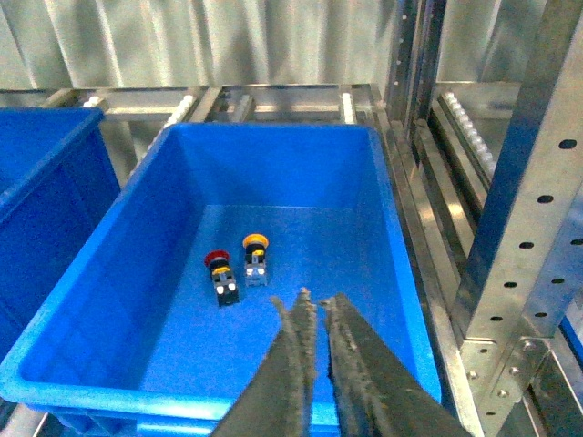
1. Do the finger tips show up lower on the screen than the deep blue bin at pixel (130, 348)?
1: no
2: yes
1
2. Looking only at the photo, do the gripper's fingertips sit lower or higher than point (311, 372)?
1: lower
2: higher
2
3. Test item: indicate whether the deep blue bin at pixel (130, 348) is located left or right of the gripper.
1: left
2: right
1
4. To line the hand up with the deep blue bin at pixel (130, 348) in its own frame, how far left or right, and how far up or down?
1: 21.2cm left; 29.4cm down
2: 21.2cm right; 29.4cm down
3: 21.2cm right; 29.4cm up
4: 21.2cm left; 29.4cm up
1
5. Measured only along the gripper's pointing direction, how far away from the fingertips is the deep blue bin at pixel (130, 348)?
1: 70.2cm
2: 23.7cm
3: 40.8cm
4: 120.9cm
2
